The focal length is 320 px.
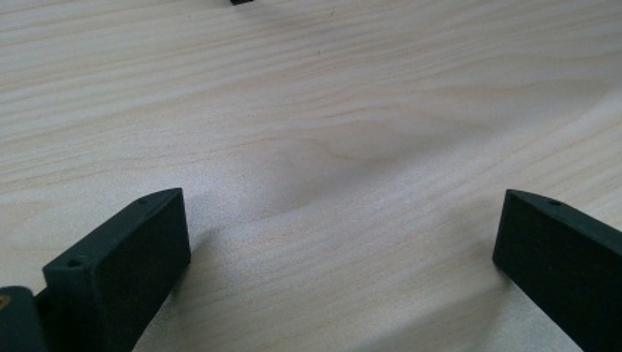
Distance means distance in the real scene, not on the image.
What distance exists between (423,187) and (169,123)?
0.409 feet

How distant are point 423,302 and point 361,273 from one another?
0.99 inches

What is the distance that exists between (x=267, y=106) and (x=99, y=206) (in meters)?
0.09

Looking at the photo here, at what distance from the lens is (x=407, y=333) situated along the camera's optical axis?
0.12 m

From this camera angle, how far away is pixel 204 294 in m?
0.12

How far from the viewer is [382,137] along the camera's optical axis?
0.15m

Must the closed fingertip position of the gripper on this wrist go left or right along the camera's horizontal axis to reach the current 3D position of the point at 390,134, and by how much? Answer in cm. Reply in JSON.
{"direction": "right", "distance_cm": 2.9}

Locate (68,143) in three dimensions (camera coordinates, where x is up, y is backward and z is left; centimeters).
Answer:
(1.6, -15.1, 11.6)

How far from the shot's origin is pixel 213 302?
0.391 ft

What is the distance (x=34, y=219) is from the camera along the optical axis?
0.13 meters

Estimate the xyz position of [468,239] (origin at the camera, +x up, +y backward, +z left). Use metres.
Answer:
(-0.026, -0.131, -0.065)

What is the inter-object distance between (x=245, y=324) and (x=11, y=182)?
0.409ft

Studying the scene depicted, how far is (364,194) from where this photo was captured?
140 millimetres

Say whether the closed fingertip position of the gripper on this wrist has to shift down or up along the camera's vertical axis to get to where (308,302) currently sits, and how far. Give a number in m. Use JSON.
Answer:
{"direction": "down", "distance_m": 0.040}

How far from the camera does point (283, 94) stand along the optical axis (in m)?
0.17

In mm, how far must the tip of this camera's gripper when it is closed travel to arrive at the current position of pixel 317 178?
32

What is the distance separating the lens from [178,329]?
10.9 centimetres

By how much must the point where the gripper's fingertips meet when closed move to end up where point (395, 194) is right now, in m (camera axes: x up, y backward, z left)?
(0.000, -0.027, -0.028)

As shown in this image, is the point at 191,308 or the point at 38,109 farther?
the point at 38,109

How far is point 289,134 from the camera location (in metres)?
0.15

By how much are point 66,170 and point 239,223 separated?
3.36 inches

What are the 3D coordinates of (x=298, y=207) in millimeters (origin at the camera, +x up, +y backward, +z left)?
(-13, -137, 5)

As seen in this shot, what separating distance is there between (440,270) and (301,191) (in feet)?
0.21
